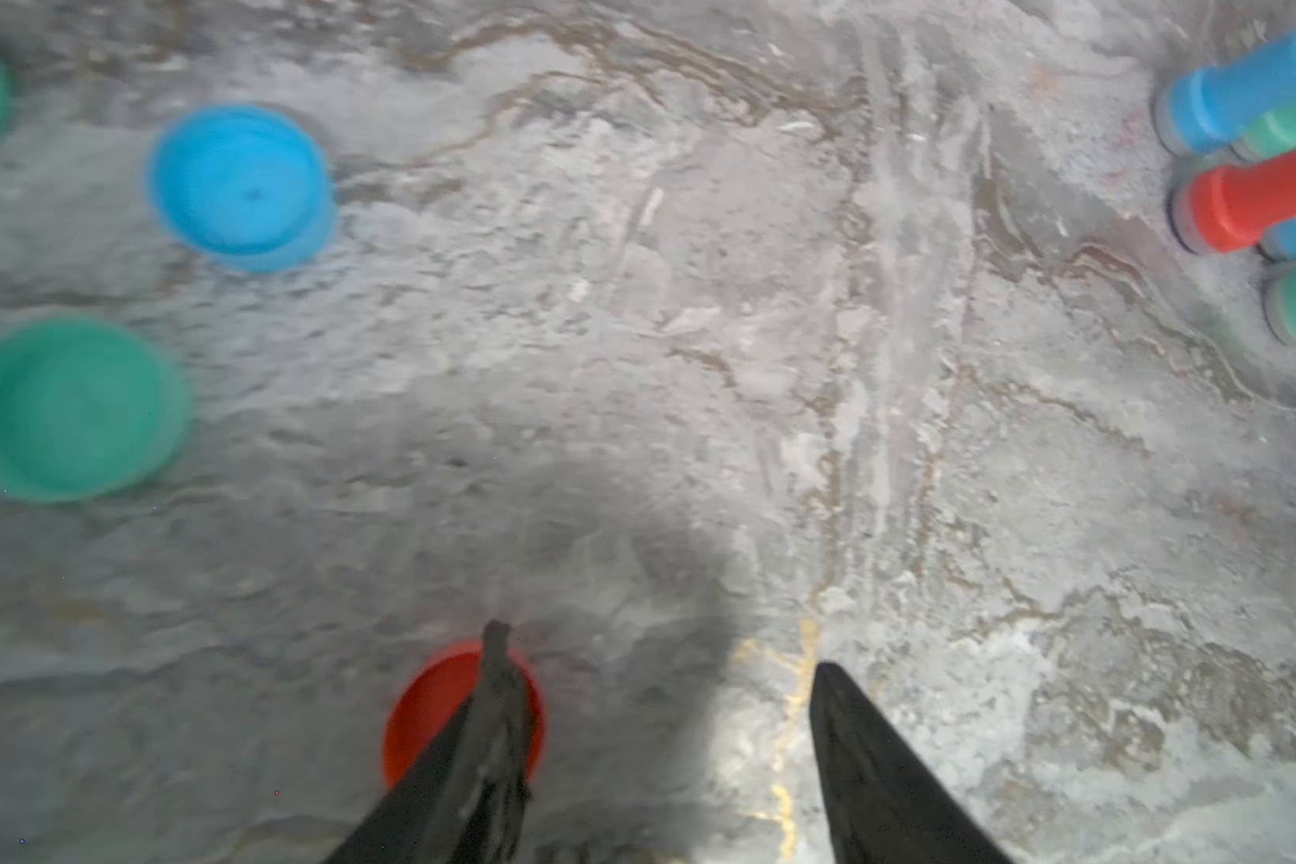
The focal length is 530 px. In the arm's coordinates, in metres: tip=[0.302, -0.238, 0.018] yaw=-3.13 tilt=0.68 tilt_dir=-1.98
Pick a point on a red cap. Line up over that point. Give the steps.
Red cap: pixel (426, 705)
Where the gripper would land: (653, 676)
Offset right in the image ≈ -0.042 m
Offset up in the image ≈ 0.000 m
Image right, in the arm's axes = (cos(yaw), sin(yaw)) = (cos(-3.13), sin(-3.13)) = (-1.000, -0.012)
Image up, in the arm's axes = (-sin(yaw), cos(yaw)) = (0.012, -1.000)
Move = offset right × image right + offset up × image up = -0.042 × (-1.000, -0.012) + 0.000 × (0.012, -1.000) = (0.042, 0.001) m
Goal = tip + move = (0.302, -0.238) + (0.042, 0.001) = (0.344, -0.237) m
Distance to move = √(0.042² + 0.001²) = 0.042 m
Already lined up (within 0.02 m)? 0.042 ≥ 0.02, so no
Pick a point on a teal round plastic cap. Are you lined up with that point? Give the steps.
Teal round plastic cap: pixel (72, 406)
Where the gripper would land: (653, 676)
Offset right in the image ≈ -0.093 m
Offset up in the image ≈ 0.047 m
Image right, in the arm's axes = (cos(yaw), sin(yaw)) = (cos(-3.13), sin(-3.13)) = (-1.000, -0.012)
Image up, in the arm's axes = (-sin(yaw), cos(yaw)) = (0.012, -1.000)
Move = offset right × image right + offset up × image up = -0.093 × (-1.000, -0.012) + 0.047 × (0.012, -1.000) = (0.094, -0.046) m
Goal = tip + move = (0.302, -0.238) + (0.094, -0.046) = (0.396, -0.284) m
Distance to move = √(0.094² + (-0.046)²) = 0.105 m
Lined up (within 0.02 m)? 0.105 ≥ 0.02, so no
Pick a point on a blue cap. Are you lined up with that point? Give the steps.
Blue cap: pixel (238, 177)
Where the gripper would land: (653, 676)
Offset right in the image ≈ -0.076 m
Offset up in the image ≈ 0.085 m
Image right, in the arm's axes = (cos(yaw), sin(yaw)) = (cos(-3.13), sin(-3.13)) = (-1.000, -0.012)
Image up, in the arm's axes = (-sin(yaw), cos(yaw)) = (0.012, -1.000)
Move = offset right × image right + offset up × image up = -0.076 × (-1.000, -0.012) + 0.085 × (0.012, -1.000) = (0.077, -0.084) m
Goal = tip + move = (0.302, -0.238) + (0.077, -0.084) = (0.379, -0.322) m
Distance to move = √(0.077² + (-0.084)²) = 0.114 m
Lined up (within 0.02 m)? 0.114 ≥ 0.02, so no
